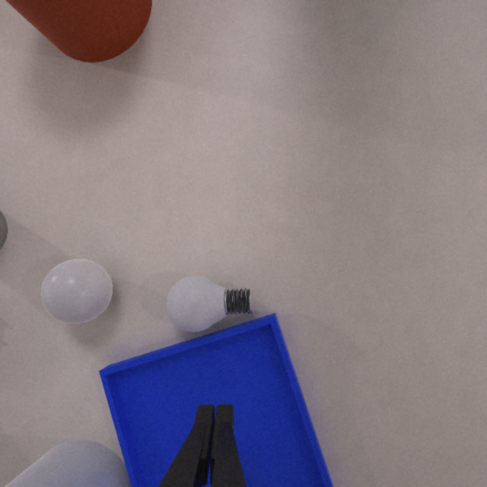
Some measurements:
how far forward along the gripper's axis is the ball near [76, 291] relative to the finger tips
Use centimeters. 5.3 centimeters
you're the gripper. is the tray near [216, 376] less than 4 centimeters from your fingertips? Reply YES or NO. NO
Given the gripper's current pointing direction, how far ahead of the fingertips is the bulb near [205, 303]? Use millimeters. 48 millimeters
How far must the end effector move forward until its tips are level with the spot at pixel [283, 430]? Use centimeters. 6.6 centimeters
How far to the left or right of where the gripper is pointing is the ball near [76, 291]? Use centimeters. 8.8 centimeters left
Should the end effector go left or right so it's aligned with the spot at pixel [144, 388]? left
